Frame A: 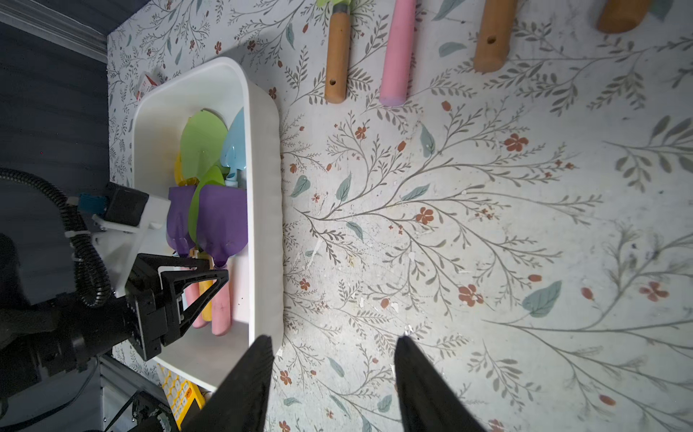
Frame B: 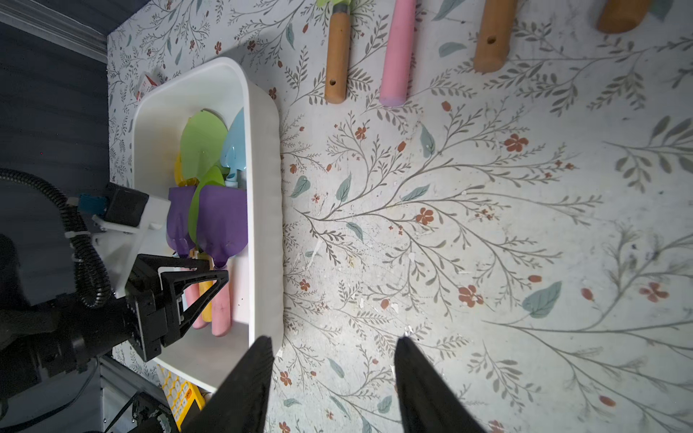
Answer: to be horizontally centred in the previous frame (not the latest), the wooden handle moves left.
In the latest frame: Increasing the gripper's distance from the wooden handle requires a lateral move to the left.
